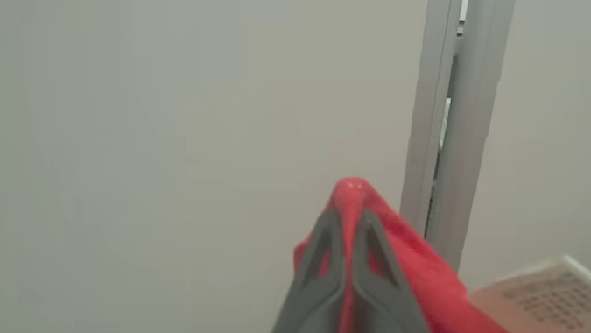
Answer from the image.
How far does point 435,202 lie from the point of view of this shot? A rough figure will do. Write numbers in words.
Forty-two centimetres.
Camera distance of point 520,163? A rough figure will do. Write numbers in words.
Forty-one centimetres.
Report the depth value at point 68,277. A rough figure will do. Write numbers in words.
Forty centimetres.
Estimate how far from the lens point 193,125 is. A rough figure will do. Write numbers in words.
Thirty-seven centimetres.
